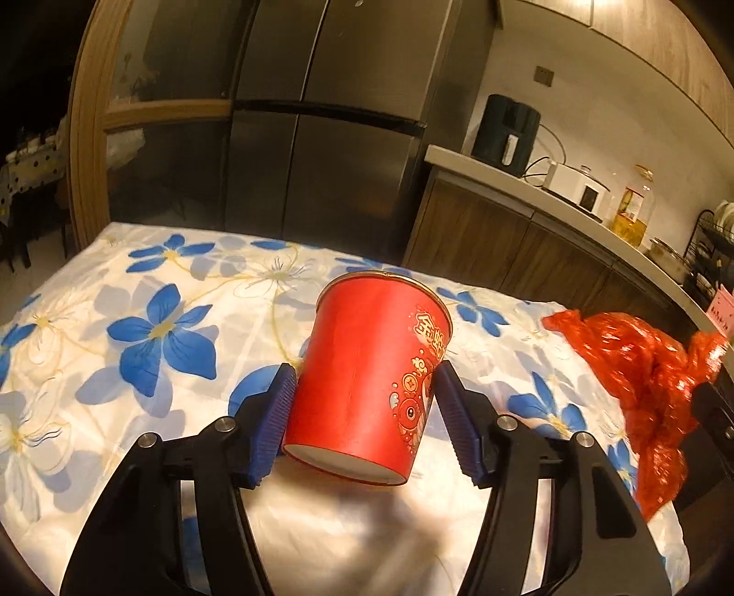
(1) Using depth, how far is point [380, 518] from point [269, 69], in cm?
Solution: approximately 104 cm
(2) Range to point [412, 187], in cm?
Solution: approximately 72 cm
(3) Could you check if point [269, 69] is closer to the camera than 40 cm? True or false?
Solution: false
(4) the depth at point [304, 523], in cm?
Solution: approximately 10 cm
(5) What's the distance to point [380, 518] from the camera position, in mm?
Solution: approximately 113 mm
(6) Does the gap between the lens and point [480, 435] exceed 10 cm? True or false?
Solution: false
